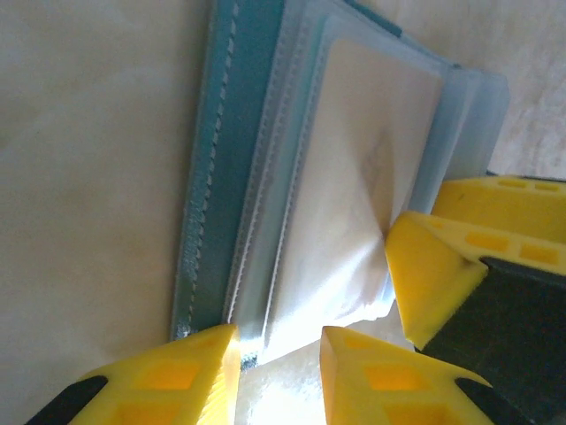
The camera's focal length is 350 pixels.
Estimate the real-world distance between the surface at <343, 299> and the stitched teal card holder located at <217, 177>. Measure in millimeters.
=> Somewhere around 65 mm.
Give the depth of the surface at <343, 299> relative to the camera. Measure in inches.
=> Roughly 4.5 in from the viewpoint.
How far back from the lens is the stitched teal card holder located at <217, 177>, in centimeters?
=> Close to 7.3 cm.
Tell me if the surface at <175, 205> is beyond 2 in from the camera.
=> Yes
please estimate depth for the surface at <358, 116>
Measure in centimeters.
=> Approximately 8.8 cm.
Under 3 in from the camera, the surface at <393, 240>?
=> No
